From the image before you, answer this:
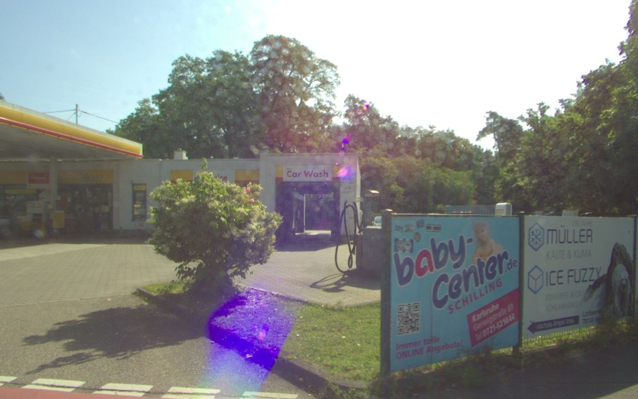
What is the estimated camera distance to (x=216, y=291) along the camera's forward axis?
7.78 metres

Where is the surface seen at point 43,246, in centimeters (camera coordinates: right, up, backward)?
(-1240, -204, -1896)

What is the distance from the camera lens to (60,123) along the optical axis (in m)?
19.4

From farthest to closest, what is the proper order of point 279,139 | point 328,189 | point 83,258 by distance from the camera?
point 279,139 → point 328,189 → point 83,258

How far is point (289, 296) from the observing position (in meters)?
7.96

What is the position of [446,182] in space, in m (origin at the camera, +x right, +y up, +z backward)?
(21.91, 2.66, -76.27)

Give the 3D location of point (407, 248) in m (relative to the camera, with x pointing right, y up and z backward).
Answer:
(0.83, -0.44, -4.12)

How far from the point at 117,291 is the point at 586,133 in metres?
18.5

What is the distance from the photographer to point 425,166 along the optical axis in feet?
251

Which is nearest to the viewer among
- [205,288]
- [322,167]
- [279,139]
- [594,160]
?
[205,288]

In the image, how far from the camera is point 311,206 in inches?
1867

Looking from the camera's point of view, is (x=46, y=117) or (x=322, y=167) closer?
(x=46, y=117)

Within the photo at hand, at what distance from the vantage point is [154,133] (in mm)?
67177

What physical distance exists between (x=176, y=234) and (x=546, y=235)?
5535mm

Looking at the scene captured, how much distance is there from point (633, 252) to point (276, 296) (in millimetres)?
5568

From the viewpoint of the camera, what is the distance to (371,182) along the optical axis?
64.0 meters

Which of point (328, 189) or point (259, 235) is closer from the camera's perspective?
point (259, 235)

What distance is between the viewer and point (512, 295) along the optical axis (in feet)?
15.9

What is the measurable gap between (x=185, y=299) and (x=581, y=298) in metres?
6.15

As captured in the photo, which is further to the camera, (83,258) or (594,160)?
(594,160)

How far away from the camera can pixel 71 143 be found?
2103 cm

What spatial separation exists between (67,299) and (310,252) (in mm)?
10282

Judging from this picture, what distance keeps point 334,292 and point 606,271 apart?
4782mm
